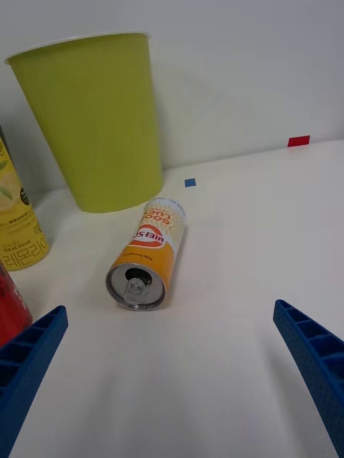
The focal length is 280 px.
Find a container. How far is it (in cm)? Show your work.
Pixel: (147, 254)
Edges: (127, 244), (174, 267)
Size in the image = sqrt((174 - 127)^2 + (267 - 244)^2) = 52 px
Real size ≈ 4.6 cm
Depth = focal length * real size / size in the image = 280 * 4.6 / 52 = 24.8 cm
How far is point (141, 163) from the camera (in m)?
0.43
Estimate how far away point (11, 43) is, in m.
0.47
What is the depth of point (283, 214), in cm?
34.9
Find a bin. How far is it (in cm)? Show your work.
Pixel: (97, 122)
Edges: (75, 39), (100, 212)
Size in the image = sqrt((100 - 75)^2 + (212 - 39)^2) = 175 px
Real size ≈ 23.2 cm
Depth = focal length * real size / size in the image = 280 * 23.2 / 175 = 37.1 cm
